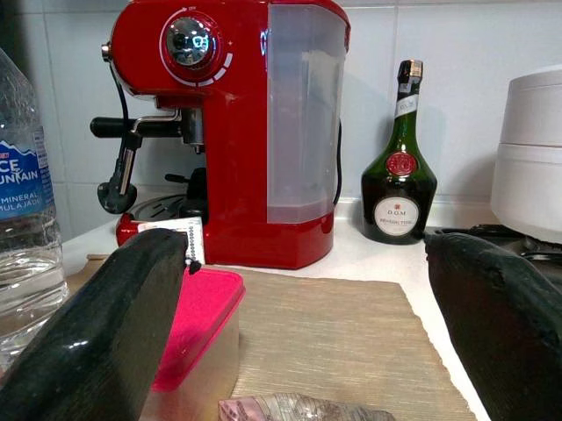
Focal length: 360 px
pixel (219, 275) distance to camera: 204 millimetres
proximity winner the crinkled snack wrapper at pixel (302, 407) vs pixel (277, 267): The crinkled snack wrapper at pixel (302, 407)
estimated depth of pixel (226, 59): 340 millimetres
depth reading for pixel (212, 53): 336 millimetres
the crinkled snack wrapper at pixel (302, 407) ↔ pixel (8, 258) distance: 169 millimetres
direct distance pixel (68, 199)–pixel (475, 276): 688 millimetres
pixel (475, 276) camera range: 76 millimetres
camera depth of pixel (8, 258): 188 millimetres
